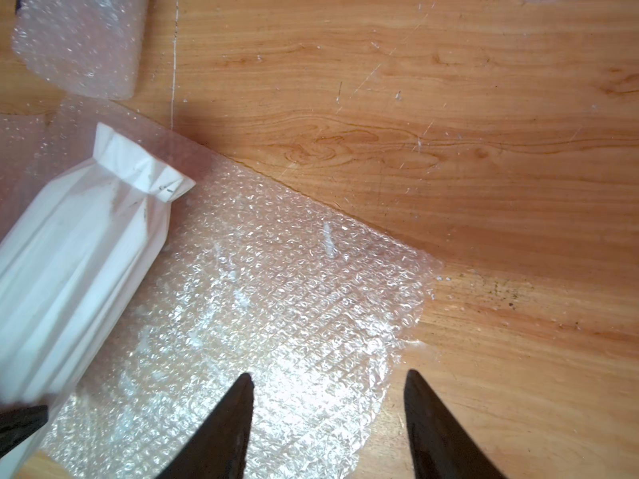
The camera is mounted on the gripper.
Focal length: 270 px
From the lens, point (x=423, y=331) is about 20.2 cm away.
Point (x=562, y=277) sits 18.4 cm from the camera.
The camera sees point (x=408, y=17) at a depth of 22.4 cm.
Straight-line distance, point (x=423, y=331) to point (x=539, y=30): 23.6 cm.
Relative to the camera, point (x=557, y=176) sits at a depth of 18.9 cm.
